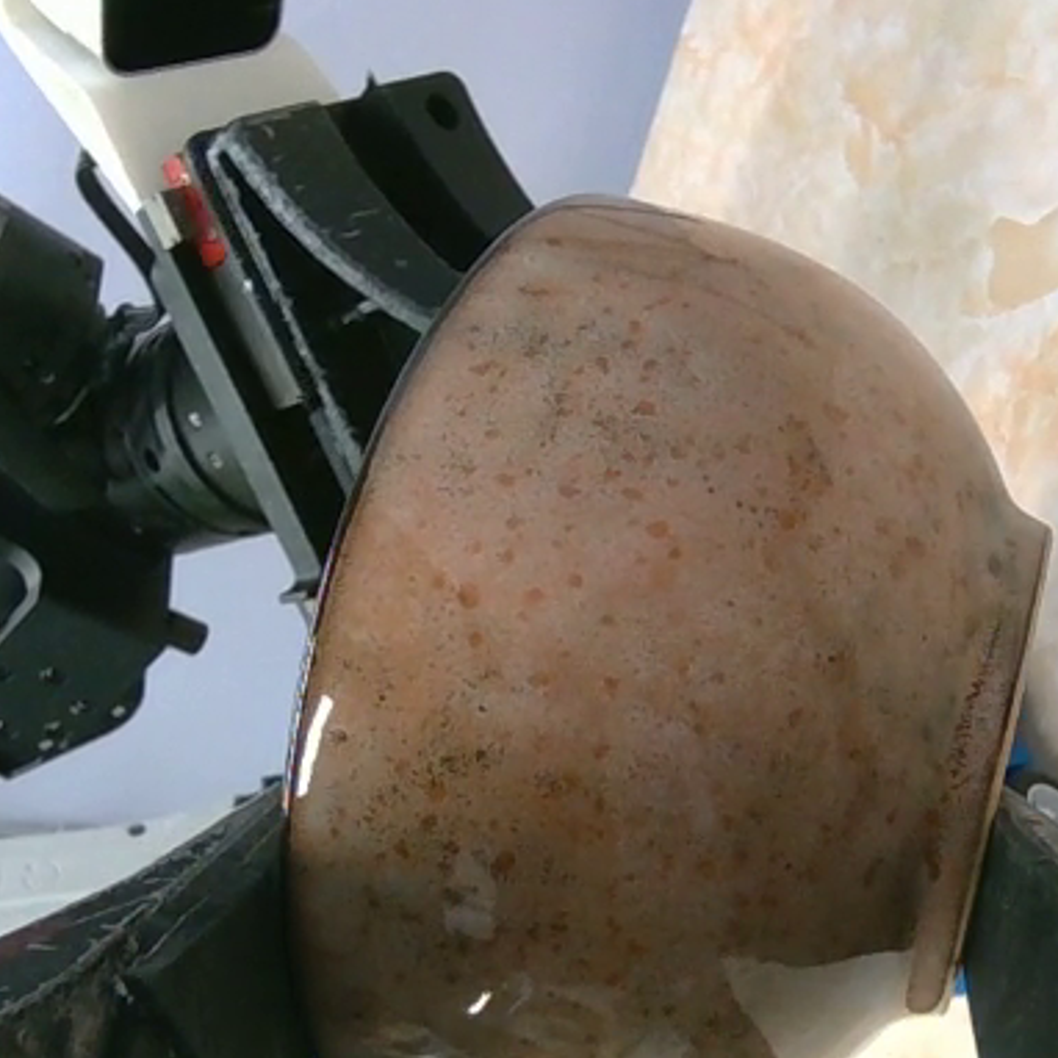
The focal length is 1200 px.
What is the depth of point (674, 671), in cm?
10.9
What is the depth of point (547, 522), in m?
0.111
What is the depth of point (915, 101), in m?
0.405
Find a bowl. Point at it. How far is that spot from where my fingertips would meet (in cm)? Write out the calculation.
Where the fingertips would meet: at (641, 805), depth: about 14.9 cm
Bowl: at (693, 555), depth: about 11.1 cm
Forward = object depth - fingertip depth = 11.1 - 14.9 = -3.8 cm
Right of the fingertips: about 0.6 cm
Down from the fingertips: about -2.8 cm
Total distance = sqrt(forward^2 + right^2 + down^2) = sqrt((-3.8)^2 + 0.6^2 + (-2.8)^2) = 4.8 cm
